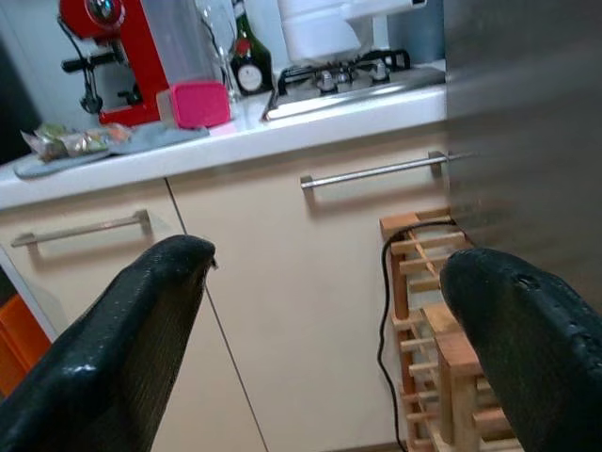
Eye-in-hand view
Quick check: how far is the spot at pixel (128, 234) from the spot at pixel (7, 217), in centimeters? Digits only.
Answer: 17.3
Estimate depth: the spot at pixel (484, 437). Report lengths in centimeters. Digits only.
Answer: 37.3
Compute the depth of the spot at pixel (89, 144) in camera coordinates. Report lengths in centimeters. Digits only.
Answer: 55.9
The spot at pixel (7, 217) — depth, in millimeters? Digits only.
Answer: 555
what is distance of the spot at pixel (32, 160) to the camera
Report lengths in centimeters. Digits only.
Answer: 57.7
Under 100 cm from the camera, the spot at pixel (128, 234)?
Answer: yes
